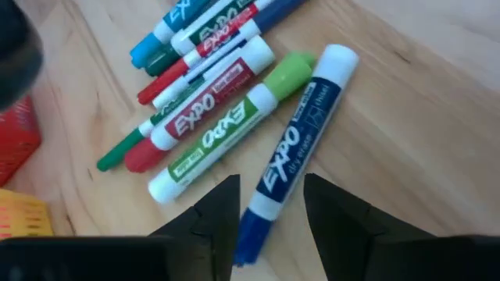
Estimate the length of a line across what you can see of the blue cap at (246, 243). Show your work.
Actual span ≈ 2.8 cm
Edge pixels: (237, 266), (258, 216)
Span in the image = √((258 − 237)² + (266 − 216)²) = 54 px
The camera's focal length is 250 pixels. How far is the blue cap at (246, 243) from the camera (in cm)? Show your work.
Depth = focal length × actual span ÷ span in the image = 250 × 2.8 ÷ 54 = 13.0 cm
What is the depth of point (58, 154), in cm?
22.8
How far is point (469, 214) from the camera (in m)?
0.104
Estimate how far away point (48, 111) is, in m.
0.250
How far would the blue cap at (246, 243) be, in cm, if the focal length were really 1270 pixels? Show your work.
Depth = focal length × actual span ÷ span in the image = 1270 × 2.8 ÷ 54 = 65.9 cm
